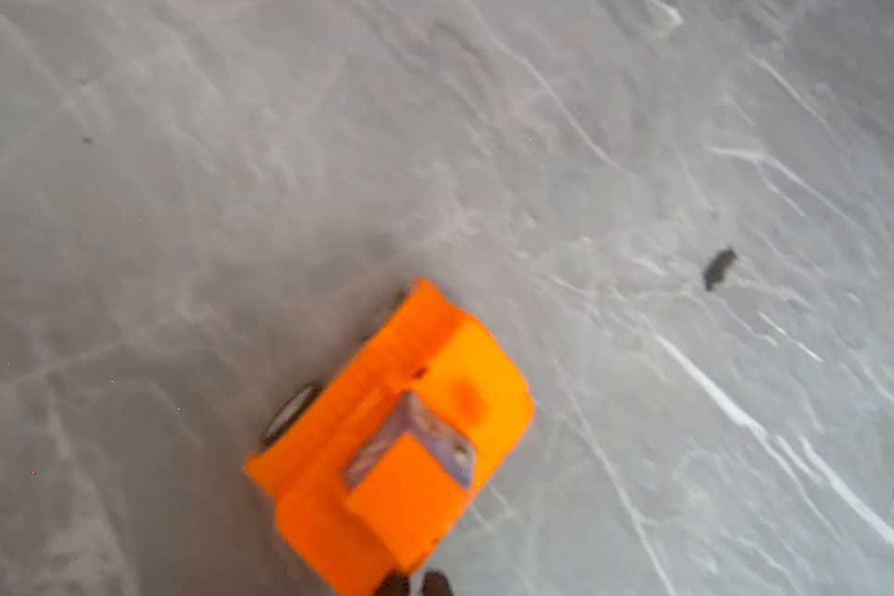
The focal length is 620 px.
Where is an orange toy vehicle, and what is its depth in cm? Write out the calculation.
Location: (377, 457)
Opposite edges: (291, 545), (494, 341)
Apparent span = √((494 − 291)² + (545 − 341)²) = 288 px
True span ≈ 4.0 cm
Depth = focal length × true span / apparent span = 620 × 4.0 / 288 = 8.6 cm
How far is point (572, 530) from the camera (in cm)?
12.0
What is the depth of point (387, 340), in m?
0.099
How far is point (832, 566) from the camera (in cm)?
13.4
